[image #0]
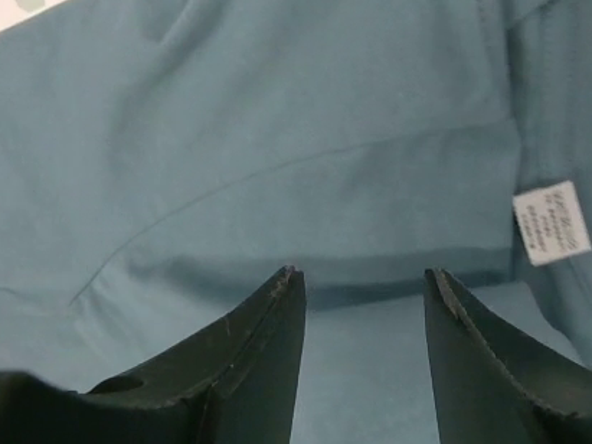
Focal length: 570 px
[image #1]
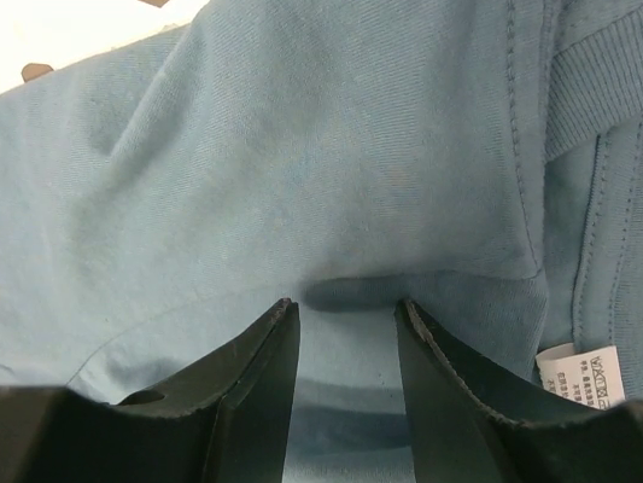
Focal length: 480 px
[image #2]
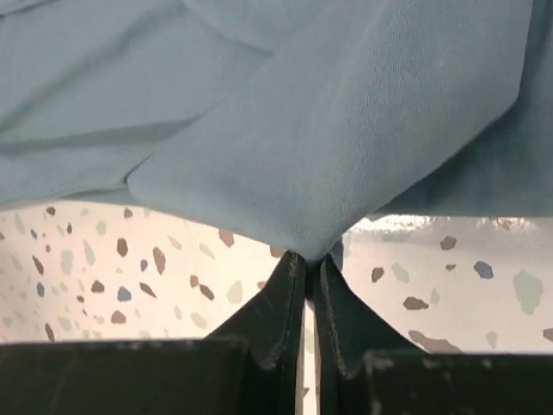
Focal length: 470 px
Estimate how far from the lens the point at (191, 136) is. 26.0 cm
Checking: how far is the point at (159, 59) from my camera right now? 29.5 cm
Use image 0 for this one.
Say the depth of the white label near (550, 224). 18.4 cm
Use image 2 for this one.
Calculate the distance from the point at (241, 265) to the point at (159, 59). 13.8 cm
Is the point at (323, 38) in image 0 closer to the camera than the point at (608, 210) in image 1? no
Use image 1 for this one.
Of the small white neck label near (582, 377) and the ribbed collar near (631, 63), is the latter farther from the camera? no
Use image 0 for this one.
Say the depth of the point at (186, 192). 24.9 cm
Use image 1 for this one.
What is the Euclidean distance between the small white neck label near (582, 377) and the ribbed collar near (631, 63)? 8.2 cm
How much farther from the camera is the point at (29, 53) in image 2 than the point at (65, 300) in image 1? 15.8 cm
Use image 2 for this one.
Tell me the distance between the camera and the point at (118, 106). 32.4 cm
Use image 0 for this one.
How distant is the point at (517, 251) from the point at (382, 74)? 8.1 cm
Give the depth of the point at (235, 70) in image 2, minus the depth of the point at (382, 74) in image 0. 6.7 cm
